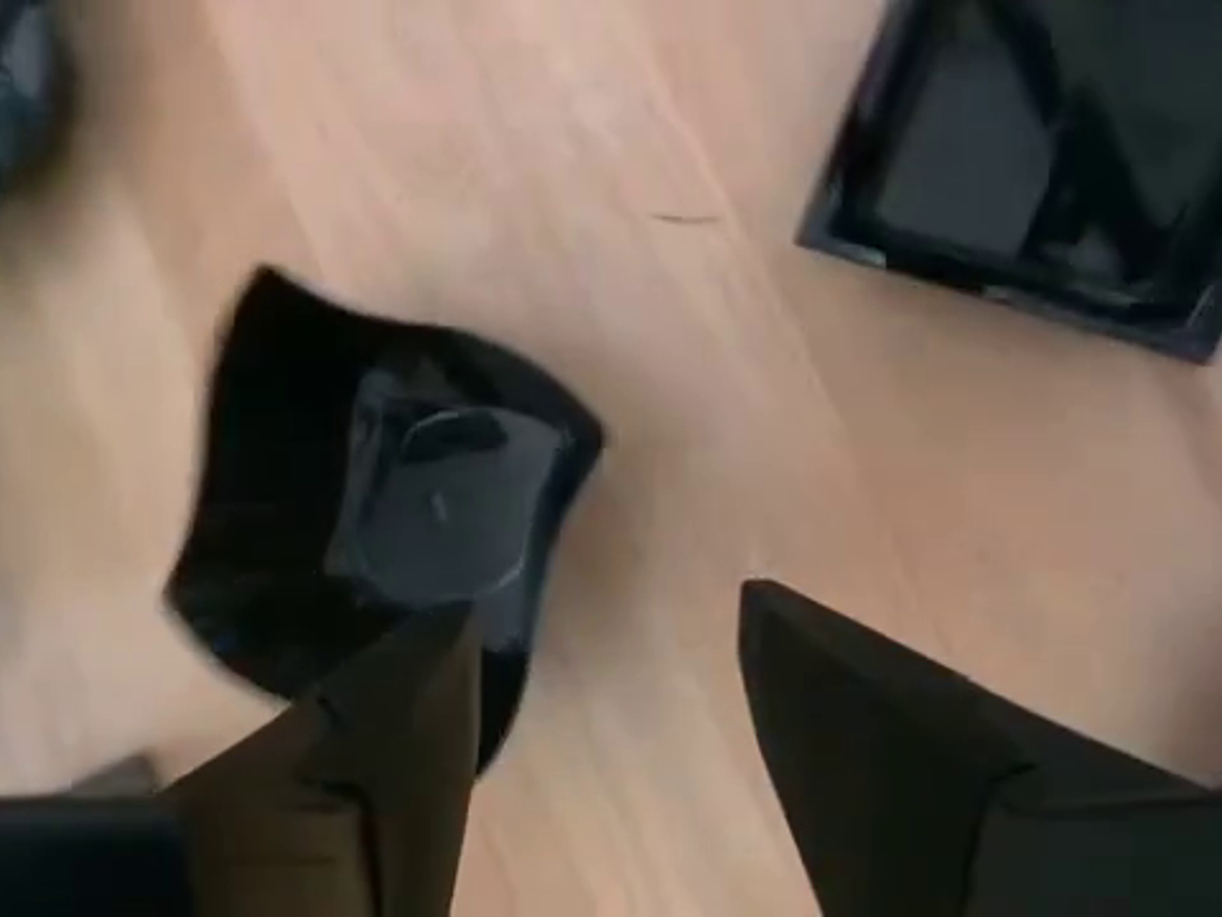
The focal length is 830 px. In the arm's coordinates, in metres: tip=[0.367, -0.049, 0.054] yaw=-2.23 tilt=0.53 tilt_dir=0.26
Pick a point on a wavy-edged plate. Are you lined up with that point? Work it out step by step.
Wavy-edged plate: at (380, 497)
Going straight down, the gripper lands at: (706, 551)
Offset right in the image ≈ -0.067 m
Offset up in the image ≈ 0.010 m
Image right, in the arm's axes = (cos(yaw), sin(yaw)) = (cos(-2.23), sin(-2.23)) = (-0.612, -0.790)
Image up, in the arm's axes = (-sin(yaw), cos(yaw)) = (0.790, -0.612)
Move = offset right * image right + offset up * image up = -0.067 * (-0.612, -0.790) + 0.010 * (0.790, -0.612) = (0.049, 0.047) m
New position = tip + move = (0.367, -0.049) + (0.049, 0.047) = (0.416, -0.002) m
Length of the move = sqrt(0.049^2 + 0.047^2) = 0.068 m
Lined up (within 0.02 m)? 0.068 >= 0.02, so no
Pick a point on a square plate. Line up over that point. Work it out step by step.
Square plate: at (1080, 128)
Going straight down, the gripper lands at: (706, 551)
Offset right in the image ≈ 0.060 m
Offset up in the image ≈ 0.071 m
Image right, in the arm's axes = (cos(yaw), sin(yaw)) = (cos(-2.23), sin(-2.23)) = (-0.612, -0.790)
Image up, in the arm's axes = (-sin(yaw), cos(yaw)) = (0.790, -0.612)
Move = offset right * image right + offset up * image up = 0.060 * (-0.612, -0.790) + 0.071 * (0.790, -0.612) = (0.019, -0.091) m
New position = tip + move = (0.367, -0.049) + (0.019, -0.091) = (0.386, -0.140) m
Length of the move = sqrt(0.019^2 + (-0.091)^2) = 0.093 m
Already lined up (within 0.02 m)? 0.093 >= 0.02, so no
